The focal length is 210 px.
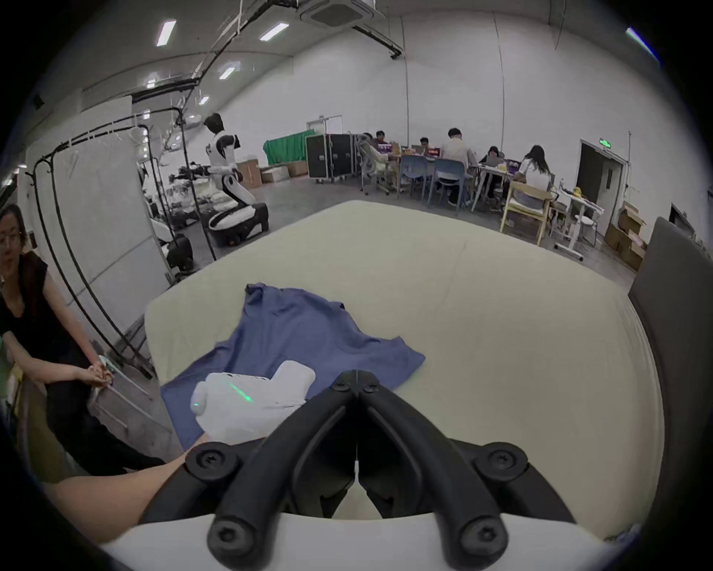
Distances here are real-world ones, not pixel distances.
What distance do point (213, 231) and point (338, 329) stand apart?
2.299 meters

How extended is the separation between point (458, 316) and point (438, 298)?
0.085 meters

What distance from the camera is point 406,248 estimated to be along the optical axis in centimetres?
83.0

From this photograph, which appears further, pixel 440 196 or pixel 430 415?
pixel 440 196

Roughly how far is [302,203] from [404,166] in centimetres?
184.5

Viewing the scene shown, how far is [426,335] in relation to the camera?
0.477m

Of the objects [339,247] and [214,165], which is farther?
[214,165]

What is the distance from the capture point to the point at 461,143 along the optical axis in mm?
2212

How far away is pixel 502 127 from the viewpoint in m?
3.243

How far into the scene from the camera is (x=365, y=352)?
43.6 centimetres

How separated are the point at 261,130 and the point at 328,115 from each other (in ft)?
9.807

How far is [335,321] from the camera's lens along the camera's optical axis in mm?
515

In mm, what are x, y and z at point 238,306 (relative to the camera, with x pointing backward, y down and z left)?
(-589, 63, 367)

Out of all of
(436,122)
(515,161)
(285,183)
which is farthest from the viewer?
(285,183)

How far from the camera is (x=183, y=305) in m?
0.602

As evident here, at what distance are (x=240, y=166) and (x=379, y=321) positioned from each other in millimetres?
6840

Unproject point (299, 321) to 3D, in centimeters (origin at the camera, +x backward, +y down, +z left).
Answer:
(-52.9, 9.1, 14.7)

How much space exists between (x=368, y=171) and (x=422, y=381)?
389.6 cm

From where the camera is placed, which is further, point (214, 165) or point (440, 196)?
point (440, 196)

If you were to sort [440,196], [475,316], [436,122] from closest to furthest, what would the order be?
[475,316] → [440,196] → [436,122]

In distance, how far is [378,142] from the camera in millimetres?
3878

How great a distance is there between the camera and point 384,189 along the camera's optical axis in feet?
12.106

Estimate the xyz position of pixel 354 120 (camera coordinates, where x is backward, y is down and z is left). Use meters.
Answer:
(-5.348, -5.228, 0.075)
